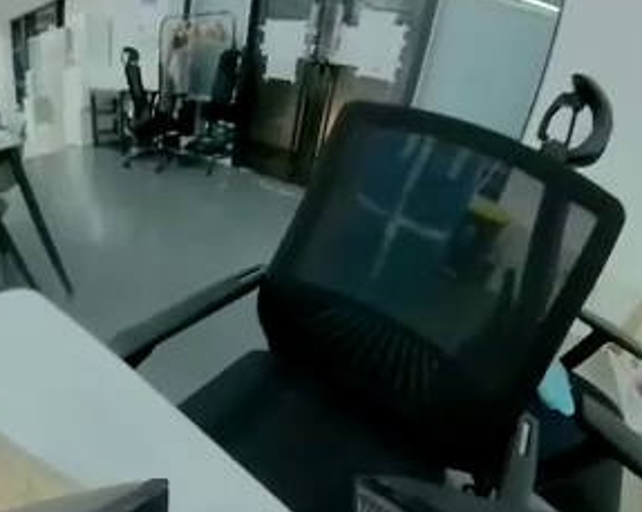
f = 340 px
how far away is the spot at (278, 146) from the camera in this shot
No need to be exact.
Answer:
3.4 m
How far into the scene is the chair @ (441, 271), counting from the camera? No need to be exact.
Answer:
0.6 m
